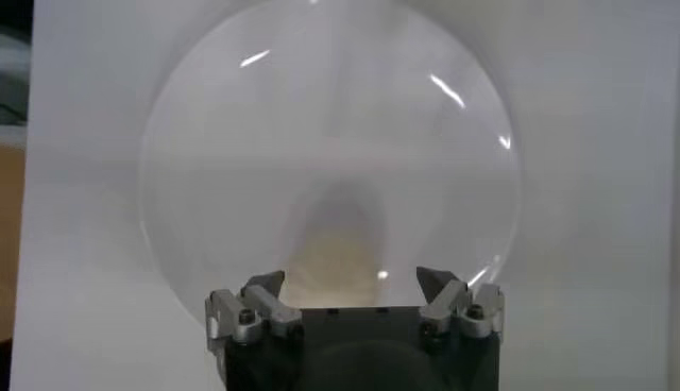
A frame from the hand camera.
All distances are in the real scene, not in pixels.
spatial distance pixel <313, 342> to pixel <398, 154> = 209 millimetres.
lens-to-pixel <80, 49> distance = 301 millimetres.
camera depth of pixel <372, 24> = 297 millimetres.
pixel <43, 35> depth from viewpoint = 299 millimetres.
pixel <264, 84> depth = 298 millimetres.
depth reading for pixel <398, 154> = 313 millimetres.
pixel <313, 342> distance to camera = 139 millimetres.
measured distance pixel <264, 84> to pixel <630, 164> = 351 millimetres.
